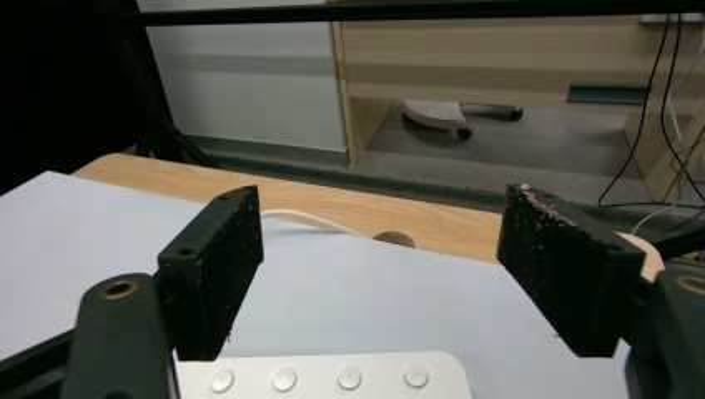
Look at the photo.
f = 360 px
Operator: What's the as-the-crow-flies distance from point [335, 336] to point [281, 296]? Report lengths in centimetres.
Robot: approx. 6.6 cm
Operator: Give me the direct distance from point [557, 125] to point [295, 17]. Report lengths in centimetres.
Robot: approx. 148.1 cm
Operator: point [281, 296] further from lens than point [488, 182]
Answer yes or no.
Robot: no
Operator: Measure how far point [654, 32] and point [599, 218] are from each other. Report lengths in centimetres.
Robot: approx. 60.8 cm
